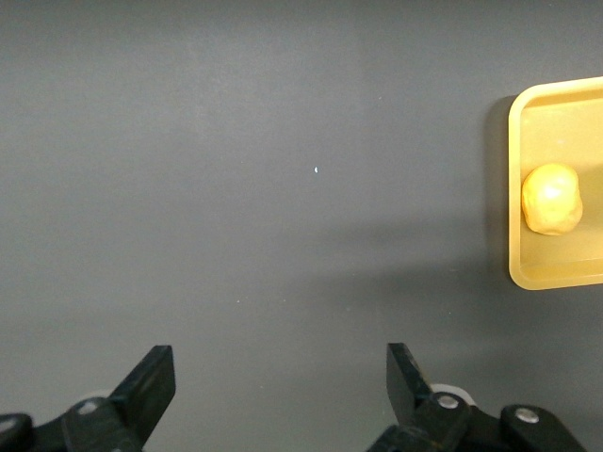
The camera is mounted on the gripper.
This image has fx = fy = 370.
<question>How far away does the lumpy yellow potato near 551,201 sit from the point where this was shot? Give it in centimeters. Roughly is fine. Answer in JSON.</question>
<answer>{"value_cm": 44}</answer>
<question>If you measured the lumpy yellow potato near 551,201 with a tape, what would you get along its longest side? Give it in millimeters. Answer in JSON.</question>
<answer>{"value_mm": 89}</answer>
